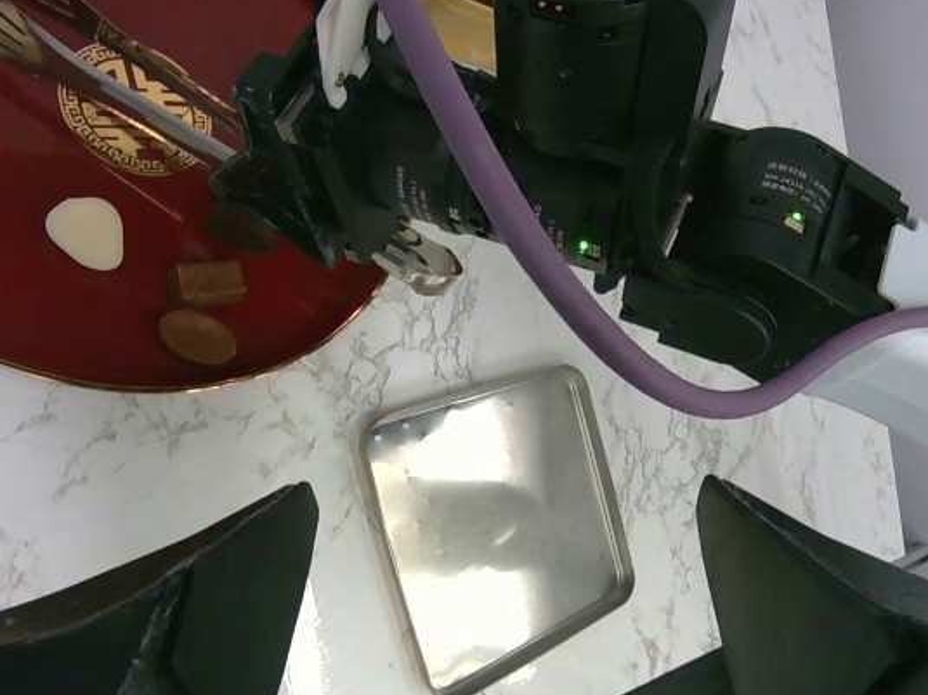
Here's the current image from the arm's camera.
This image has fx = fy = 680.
Prompt: Is the gold round emblem at (120, 142) inside a full-height crop that spans from the image's right edge to the gripper?
[a] yes
[b] no
Response: b

Prompt: If you covered the half of the photo that does show the chocolate at (196, 337), which half would stay visible, left or right?
[a] right
[b] left
Response: a

Prompt: From the camera's view, if the gripper moved a little leftward, would the space between it and the gold round emblem at (120, 142) get smaller or larger?
[a] smaller
[b] larger
Response: a

